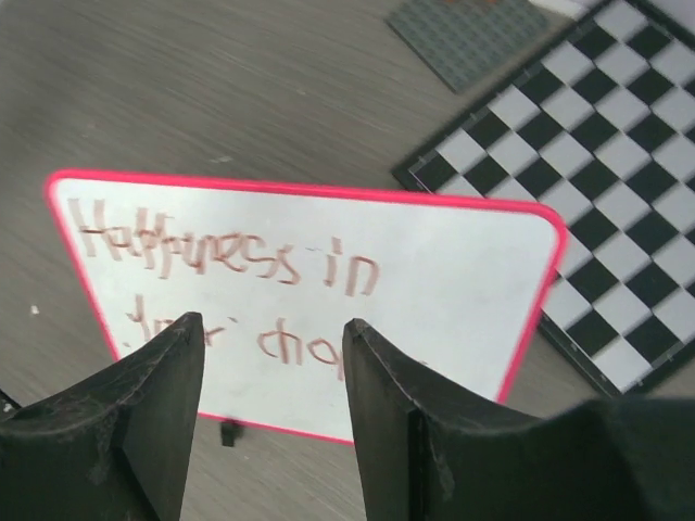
How far ahead, along the approach direction, is the whiteboard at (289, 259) from the gripper fingers? In millimetres, please. Reply in plain English.
Answer:
The remaining forward travel before the fingers are even with the whiteboard is 130 mm.
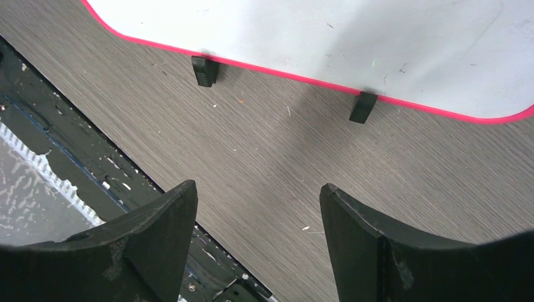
How far ahead, along the approach direction, is the whiteboard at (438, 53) from the gripper fingers? In millimetres, please. Reply in plain English.
Answer:
The remaining forward travel before the fingers are even with the whiteboard is 63 mm.
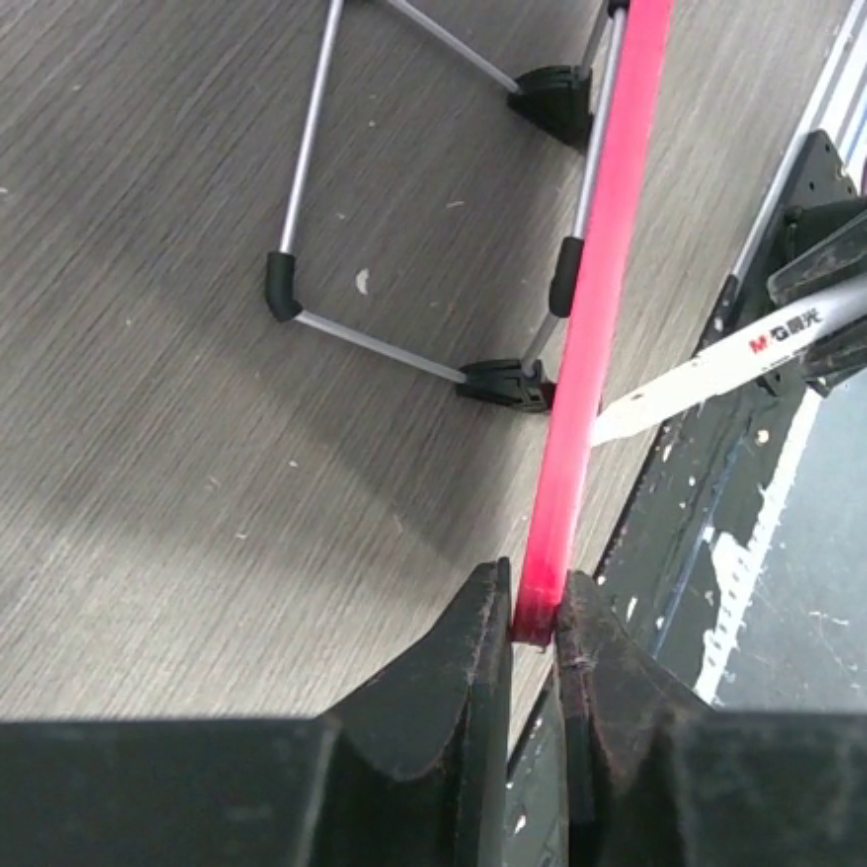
How far ahead, along the approach direction, is the white marker from the gripper fingers? In millimetres, please. Reply in plain English.
Answer:
The remaining forward travel before the fingers are even with the white marker is 51 mm.
